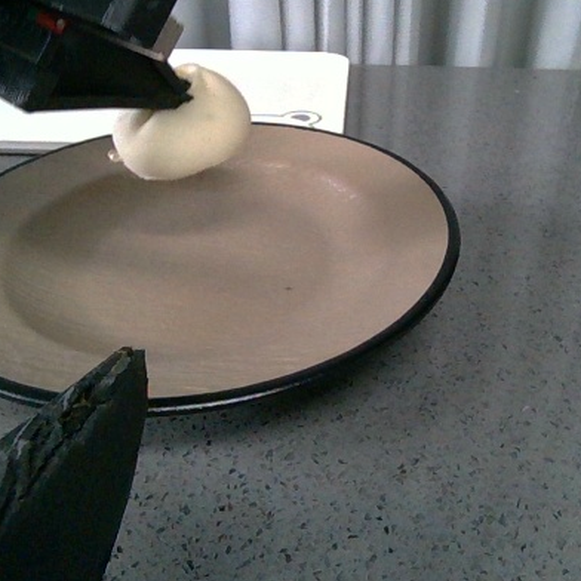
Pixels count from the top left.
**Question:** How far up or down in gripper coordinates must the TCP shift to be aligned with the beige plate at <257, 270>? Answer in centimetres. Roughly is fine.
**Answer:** Shift 8 cm down.

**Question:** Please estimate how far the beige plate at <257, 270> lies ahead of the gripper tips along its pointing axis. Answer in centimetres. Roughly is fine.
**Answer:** Looks like 15 cm.

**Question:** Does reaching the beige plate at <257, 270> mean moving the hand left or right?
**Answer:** That's left.

